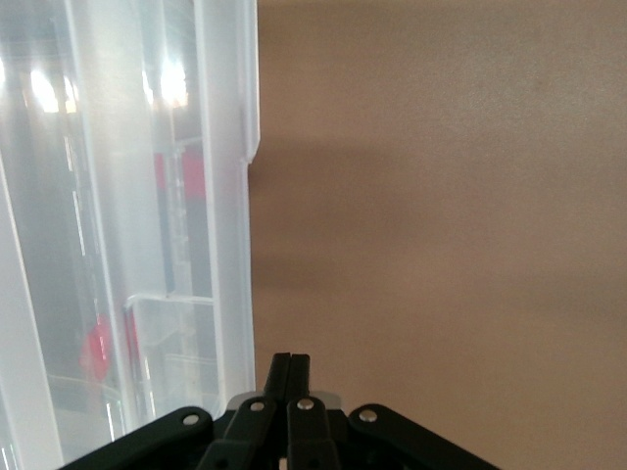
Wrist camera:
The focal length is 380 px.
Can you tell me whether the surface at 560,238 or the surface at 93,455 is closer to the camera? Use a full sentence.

In this photo, of the surface at 560,238 and the surface at 93,455, the one closer to the camera is the surface at 93,455.

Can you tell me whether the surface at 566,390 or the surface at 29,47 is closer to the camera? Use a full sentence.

In this photo, of the surface at 566,390 and the surface at 29,47, the one closer to the camera is the surface at 29,47.

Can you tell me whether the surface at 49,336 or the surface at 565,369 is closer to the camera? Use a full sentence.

In this photo, of the surface at 49,336 and the surface at 565,369, the one closer to the camera is the surface at 49,336.

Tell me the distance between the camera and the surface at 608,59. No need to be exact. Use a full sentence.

The distance between the lens and the surface at 608,59 is 241 mm.

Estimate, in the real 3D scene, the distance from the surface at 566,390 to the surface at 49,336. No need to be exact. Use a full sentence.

Between the surface at 566,390 and the surface at 49,336, the distance is 375 mm.

